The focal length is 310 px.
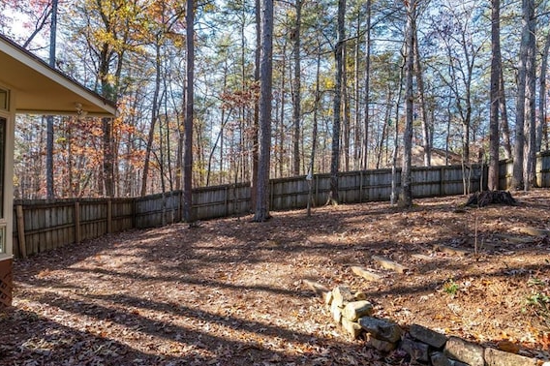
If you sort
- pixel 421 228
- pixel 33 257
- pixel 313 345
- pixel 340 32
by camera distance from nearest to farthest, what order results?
1. pixel 313 345
2. pixel 421 228
3. pixel 33 257
4. pixel 340 32

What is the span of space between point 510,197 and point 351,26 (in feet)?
37.9

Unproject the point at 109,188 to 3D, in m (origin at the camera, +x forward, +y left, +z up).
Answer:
(12.56, 6.77, -0.23)

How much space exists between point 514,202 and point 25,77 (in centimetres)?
839

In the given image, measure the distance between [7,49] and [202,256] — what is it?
415cm

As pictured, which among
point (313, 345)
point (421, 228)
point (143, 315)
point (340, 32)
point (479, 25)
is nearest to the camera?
point (313, 345)

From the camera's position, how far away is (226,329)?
127 inches

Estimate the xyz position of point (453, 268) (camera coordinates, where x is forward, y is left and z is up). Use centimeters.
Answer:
(403, -231, -111)

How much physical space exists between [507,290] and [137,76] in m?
15.6

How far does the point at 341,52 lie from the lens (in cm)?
895

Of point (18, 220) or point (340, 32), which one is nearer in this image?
point (18, 220)

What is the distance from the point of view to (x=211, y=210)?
11581mm

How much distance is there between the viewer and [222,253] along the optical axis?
19.4 ft

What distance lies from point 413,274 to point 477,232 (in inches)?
69.1

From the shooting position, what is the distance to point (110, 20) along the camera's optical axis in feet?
39.1

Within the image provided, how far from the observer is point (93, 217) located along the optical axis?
9.26 metres

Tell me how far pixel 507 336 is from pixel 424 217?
356 centimetres

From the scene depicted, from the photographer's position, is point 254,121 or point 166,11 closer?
point 254,121

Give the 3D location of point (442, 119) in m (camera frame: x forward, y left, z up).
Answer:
(20.20, -10.70, 4.05)

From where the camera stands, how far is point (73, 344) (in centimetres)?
289

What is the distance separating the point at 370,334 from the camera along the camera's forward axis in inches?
119

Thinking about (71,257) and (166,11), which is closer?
(71,257)

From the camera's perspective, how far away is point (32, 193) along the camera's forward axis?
19337mm
